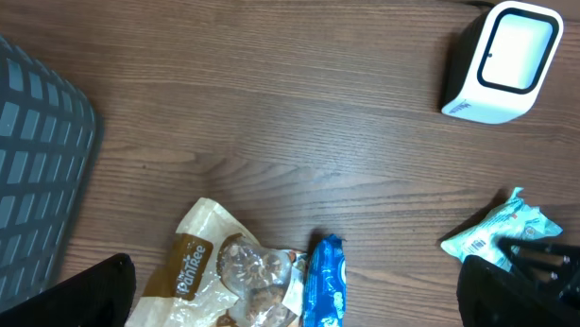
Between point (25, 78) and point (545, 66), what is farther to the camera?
point (545, 66)

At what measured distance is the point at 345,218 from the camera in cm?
39.8

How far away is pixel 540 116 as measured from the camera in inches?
16.43

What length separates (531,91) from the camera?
13.53 inches

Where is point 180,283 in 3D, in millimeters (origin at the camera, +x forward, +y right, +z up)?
(338, -121, -133)

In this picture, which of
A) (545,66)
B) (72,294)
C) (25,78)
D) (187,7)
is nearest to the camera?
(72,294)

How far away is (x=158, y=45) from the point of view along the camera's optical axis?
40.1cm

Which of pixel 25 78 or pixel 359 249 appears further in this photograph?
pixel 359 249

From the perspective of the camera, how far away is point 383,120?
40.7 centimetres

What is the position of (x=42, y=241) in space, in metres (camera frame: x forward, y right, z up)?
(0.319, -0.259, -0.081)

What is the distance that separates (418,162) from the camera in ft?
1.33

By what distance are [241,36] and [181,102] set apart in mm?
117

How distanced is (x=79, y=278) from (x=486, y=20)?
1.374ft

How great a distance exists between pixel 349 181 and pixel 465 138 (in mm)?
169

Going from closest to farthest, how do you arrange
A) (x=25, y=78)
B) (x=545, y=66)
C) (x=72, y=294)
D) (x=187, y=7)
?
(x=72, y=294) → (x=25, y=78) → (x=545, y=66) → (x=187, y=7)

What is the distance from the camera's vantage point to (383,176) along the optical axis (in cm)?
40.3

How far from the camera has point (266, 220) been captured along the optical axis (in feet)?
1.29

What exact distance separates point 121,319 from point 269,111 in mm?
334

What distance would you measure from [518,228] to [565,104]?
19.8 cm

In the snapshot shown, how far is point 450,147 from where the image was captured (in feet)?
1.34

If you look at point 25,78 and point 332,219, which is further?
point 332,219

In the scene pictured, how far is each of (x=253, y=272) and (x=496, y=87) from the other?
35.0 centimetres

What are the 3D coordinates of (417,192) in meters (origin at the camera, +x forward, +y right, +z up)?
(0.404, 0.170, -0.038)
